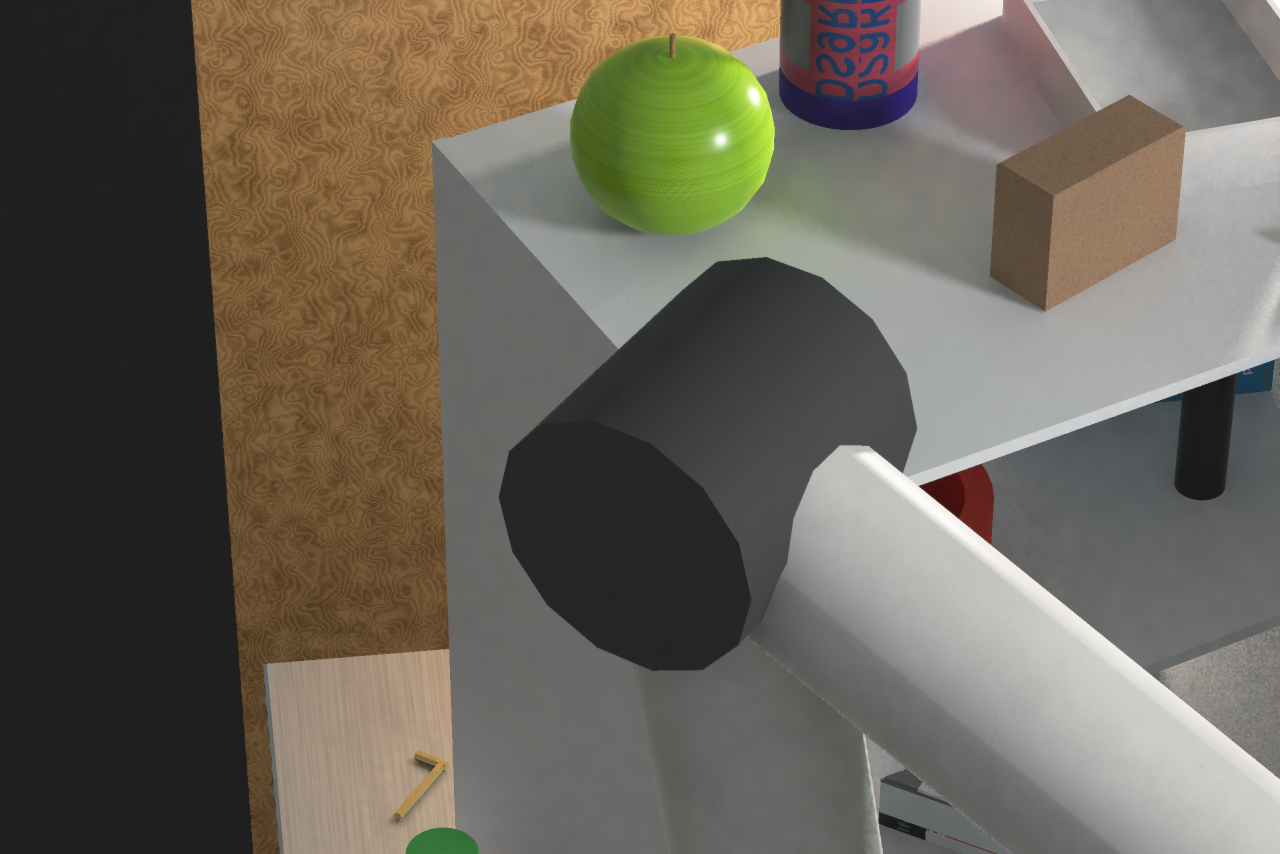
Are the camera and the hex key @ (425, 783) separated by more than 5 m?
no

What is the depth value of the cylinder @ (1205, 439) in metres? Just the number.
1.88

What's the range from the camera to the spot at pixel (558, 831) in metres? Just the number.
1.97

